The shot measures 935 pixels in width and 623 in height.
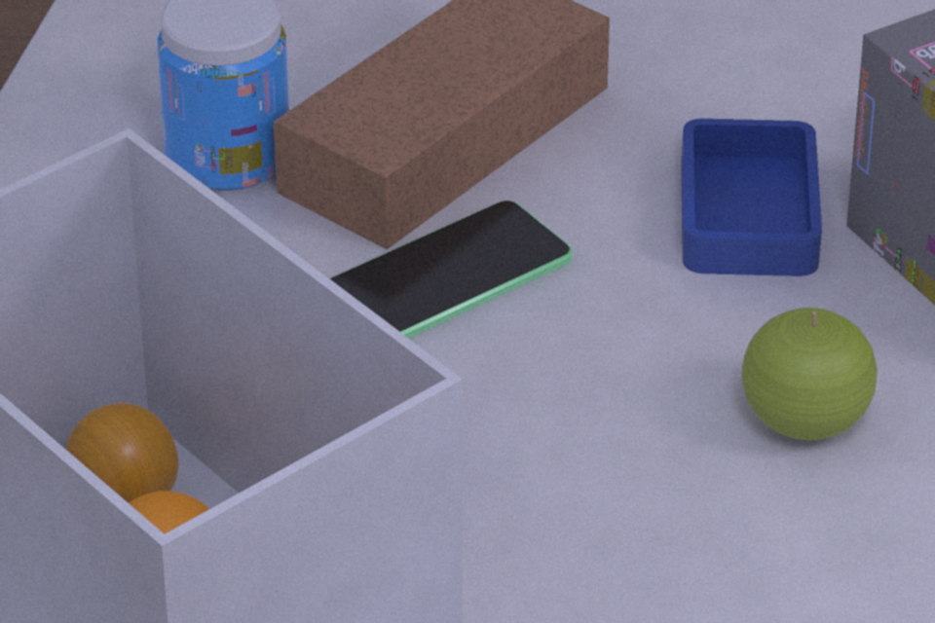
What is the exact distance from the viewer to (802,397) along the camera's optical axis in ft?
6.848

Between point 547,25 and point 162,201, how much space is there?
45.7 cm

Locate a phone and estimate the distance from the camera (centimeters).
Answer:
[456,268], 225.6 centimeters

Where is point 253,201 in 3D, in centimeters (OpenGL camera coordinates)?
(-14.4, 7.4, -232.5)

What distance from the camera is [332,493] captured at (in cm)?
181.3

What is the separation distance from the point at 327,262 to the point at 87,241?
276mm

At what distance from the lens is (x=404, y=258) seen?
226.4cm

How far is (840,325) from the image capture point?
2105 millimetres

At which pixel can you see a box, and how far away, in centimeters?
[438, 111], 230.1 centimeters

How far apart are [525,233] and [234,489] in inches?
12.06

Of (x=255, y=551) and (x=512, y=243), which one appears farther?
(x=512, y=243)

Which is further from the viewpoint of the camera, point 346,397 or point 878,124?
point 878,124

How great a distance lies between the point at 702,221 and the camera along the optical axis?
2303 mm

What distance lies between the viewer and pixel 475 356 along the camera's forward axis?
219.8 cm

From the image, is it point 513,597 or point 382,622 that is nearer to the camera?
point 382,622

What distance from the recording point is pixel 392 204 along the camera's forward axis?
2.266 metres

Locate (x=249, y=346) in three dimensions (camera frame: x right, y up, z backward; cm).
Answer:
(-12.6, -2.0, -200.1)

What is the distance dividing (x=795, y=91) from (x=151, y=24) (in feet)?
1.531

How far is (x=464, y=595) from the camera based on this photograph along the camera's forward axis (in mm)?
2028
